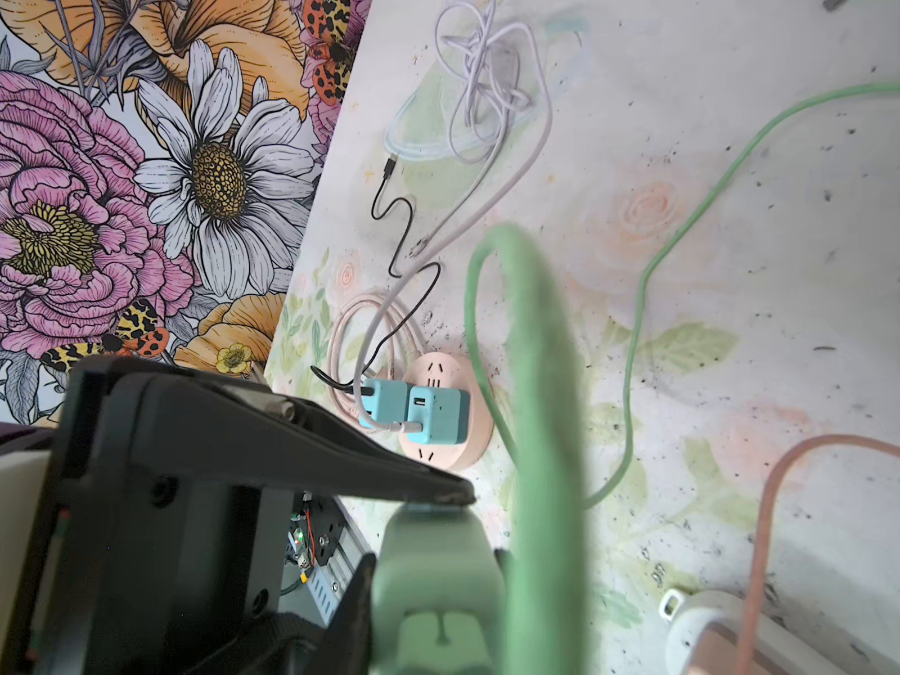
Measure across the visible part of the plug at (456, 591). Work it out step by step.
Actual size ≈ 2.6 cm
Edges: (371, 588), (505, 593)
Apparent size = √((505 − 371)² + (593 − 588)²) = 134 px
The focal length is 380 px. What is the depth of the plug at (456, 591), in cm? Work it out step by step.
Depth = focal length × actual size / apparent size = 380 × 2.6 / 134 = 7.4 cm
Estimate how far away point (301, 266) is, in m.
0.641
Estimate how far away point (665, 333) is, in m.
0.241
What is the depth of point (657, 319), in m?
0.245
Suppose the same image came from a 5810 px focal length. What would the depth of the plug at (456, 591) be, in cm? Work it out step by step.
Depth = focal length × actual size / apparent size = 5810 × 2.6 / 134 = 112.7 cm
